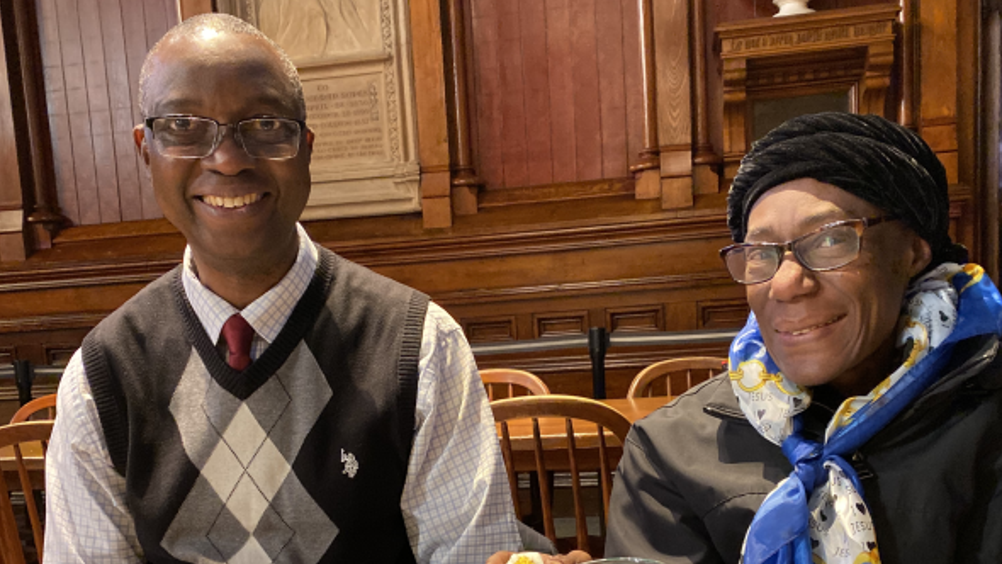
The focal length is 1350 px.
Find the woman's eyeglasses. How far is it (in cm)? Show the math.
Pixel: (802, 248)
Edge pixels: (726, 267), (894, 219)
Apparent size = sqrt((894 - 726)^2 + (267 - 219)^2) = 175 px
Actual size ≈ 14.7 cm
Depth = focal length * actual size / apparent size = 1350 * 14.7 / 175 = 113.4 cm
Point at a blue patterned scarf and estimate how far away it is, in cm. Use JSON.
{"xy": [821, 478], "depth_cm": 113.9}
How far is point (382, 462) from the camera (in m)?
1.293
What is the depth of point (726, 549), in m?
1.193
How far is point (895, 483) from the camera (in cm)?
112.8
